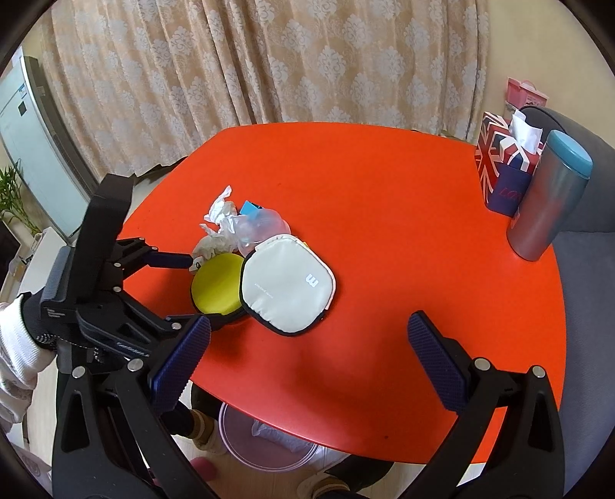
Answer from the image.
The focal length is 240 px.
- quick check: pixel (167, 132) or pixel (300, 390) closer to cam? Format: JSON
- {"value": "pixel (300, 390)"}
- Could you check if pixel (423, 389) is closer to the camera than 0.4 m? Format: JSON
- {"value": true}
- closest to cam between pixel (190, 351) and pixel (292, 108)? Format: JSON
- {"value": "pixel (190, 351)"}
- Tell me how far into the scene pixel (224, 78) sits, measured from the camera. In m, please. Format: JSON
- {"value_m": 0.877}
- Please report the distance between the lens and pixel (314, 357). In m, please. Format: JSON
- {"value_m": 0.193}
